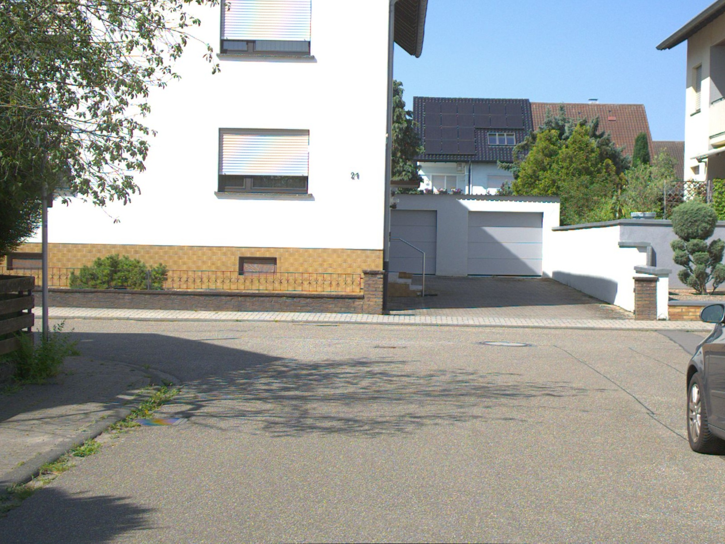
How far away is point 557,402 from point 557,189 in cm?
4778

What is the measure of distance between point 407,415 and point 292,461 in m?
2.97

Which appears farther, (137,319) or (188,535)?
(137,319)

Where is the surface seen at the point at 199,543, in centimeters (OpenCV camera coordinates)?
(-84, 138, 798)

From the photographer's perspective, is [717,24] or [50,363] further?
[717,24]

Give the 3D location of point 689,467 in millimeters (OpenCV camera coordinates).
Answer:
(2318, 1375, 10962)

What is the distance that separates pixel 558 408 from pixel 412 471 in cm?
440

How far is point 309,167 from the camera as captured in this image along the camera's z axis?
32.0 metres

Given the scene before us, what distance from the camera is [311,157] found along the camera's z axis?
105ft

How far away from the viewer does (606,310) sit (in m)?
32.7

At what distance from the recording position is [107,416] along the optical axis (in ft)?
44.2

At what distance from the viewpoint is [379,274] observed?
29.9 metres

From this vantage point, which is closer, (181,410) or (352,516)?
(352,516)

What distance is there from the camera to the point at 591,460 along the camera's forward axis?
1115 centimetres

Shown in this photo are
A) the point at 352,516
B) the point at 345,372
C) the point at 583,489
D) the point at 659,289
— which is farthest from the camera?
the point at 659,289

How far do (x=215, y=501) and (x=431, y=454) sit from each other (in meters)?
2.44

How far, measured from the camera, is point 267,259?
32.1 metres

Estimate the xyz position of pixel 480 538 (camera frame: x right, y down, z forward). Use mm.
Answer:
(616, 1388, 8143)

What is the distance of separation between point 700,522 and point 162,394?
743cm

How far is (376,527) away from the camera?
27.3 feet

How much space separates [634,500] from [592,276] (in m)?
34.0

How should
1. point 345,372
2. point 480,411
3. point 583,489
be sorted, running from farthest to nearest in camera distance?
point 345,372 → point 480,411 → point 583,489

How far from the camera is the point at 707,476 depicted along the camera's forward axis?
10.5 metres
